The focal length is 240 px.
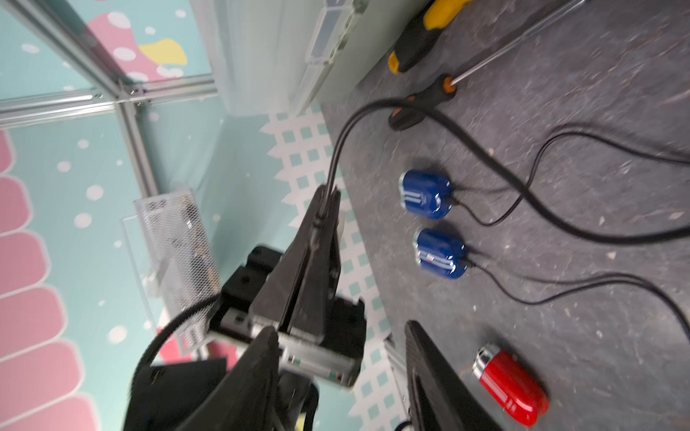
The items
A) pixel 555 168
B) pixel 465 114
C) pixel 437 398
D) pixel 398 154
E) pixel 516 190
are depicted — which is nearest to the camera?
pixel 437 398

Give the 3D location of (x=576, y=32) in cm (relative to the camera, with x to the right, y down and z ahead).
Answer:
(15.6, -10.8, 15.8)

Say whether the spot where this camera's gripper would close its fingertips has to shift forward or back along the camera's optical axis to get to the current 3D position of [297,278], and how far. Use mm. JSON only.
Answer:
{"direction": "forward", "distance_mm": 49}

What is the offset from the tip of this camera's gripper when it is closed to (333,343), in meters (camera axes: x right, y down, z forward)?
(-0.004, 0.026, 0.053)

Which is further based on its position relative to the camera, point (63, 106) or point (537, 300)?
point (63, 106)

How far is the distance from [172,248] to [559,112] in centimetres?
51.9

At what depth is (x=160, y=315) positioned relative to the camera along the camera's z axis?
52.1 centimetres

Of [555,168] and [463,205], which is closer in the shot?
[555,168]

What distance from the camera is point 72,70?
0.448m

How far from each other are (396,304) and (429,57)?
17.09 inches

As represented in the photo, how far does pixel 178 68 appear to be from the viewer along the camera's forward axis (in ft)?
1.736

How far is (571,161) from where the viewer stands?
0.179 m

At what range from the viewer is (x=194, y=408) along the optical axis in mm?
161

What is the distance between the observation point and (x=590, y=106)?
0.161 m

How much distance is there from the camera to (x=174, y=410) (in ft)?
0.515

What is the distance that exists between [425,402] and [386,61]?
1.171 feet

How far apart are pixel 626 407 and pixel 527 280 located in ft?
0.335

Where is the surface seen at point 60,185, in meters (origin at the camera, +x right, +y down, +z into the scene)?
(-0.573, -0.044, 0.493)

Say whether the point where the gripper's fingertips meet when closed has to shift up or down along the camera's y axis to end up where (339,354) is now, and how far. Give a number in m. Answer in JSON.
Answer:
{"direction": "down", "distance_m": 0.032}

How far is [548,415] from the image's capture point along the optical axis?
259mm

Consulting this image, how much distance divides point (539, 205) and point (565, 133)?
0.059 m

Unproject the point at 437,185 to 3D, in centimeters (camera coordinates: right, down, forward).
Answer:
(11.4, -2.6, 28.0)

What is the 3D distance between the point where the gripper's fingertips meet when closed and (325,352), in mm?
59

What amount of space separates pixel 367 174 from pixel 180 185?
432 mm

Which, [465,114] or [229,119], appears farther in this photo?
[229,119]

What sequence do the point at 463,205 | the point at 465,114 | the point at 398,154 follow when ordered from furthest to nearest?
the point at 398,154 → the point at 463,205 → the point at 465,114

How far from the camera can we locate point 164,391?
0.160 metres
